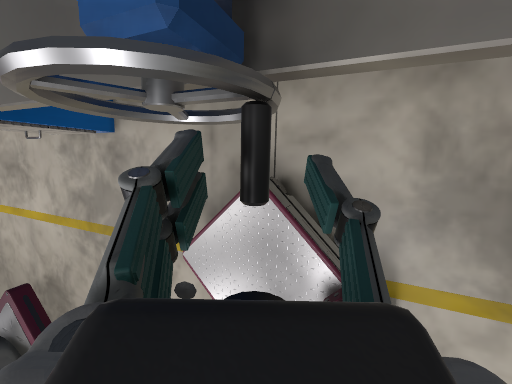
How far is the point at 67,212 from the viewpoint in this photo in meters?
1.85

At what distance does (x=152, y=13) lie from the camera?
12.7 centimetres

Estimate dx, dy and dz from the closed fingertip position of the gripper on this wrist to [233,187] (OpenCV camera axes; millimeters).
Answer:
(-114, -17, 1107)

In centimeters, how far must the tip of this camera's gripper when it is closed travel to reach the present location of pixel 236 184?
110.3

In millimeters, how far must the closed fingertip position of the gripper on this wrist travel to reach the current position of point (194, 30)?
96

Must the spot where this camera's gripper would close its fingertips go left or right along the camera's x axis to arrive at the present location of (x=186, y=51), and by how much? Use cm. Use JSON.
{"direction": "left", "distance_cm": 2.8}

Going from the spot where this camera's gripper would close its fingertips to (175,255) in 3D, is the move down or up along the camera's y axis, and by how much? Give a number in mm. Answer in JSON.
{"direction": "down", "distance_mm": 35}

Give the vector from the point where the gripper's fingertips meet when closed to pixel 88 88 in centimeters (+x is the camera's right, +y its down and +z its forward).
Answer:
(-9.6, -5.4, 0.8)

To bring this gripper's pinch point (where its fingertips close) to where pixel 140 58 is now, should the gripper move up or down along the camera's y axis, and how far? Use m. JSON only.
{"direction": "up", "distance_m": 0.045}

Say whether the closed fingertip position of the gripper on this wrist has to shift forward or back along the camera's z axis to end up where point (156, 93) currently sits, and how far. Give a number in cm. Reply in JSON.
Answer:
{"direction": "forward", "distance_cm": 2.4}

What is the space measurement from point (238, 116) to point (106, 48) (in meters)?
0.14

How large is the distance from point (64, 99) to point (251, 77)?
0.460ft

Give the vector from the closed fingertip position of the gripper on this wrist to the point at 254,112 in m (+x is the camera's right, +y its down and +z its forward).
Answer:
(0.000, -0.038, 0.003)

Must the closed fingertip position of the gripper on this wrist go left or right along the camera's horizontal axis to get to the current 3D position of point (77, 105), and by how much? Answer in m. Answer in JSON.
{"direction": "left", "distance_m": 0.132}

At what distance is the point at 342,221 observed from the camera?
10.0cm

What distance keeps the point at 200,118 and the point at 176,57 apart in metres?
0.14

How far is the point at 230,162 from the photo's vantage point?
4.036 feet

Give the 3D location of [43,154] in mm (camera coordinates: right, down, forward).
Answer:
(-1639, -289, 1885)

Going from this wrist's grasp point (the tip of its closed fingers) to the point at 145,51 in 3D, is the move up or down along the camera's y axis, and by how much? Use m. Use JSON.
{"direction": "up", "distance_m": 0.048}

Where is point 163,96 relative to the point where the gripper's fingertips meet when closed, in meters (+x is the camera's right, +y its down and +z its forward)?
(-0.059, -0.056, 0.025)
